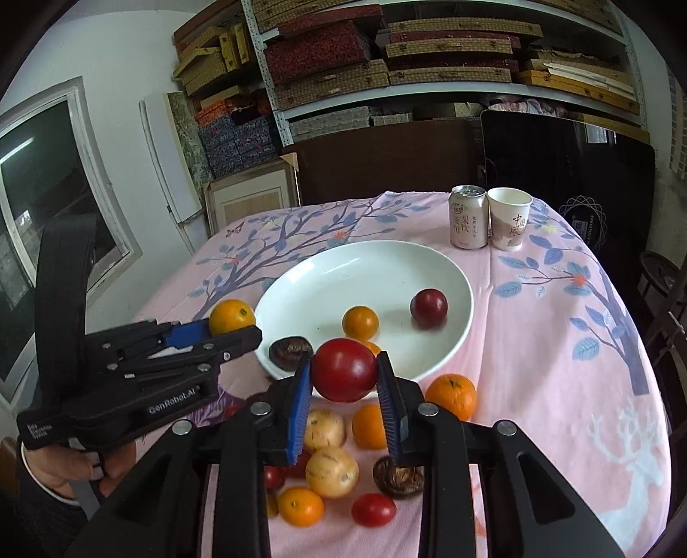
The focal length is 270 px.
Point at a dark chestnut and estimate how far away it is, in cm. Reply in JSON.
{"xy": [284, 353], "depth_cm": 25.8}
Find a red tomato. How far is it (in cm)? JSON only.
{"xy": [344, 367], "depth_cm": 10.6}
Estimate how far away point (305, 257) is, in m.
0.474
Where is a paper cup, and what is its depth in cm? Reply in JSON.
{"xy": [509, 204], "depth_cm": 29.9}
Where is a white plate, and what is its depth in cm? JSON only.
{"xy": [306, 303], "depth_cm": 35.6}
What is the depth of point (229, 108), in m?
1.169
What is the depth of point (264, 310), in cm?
32.7
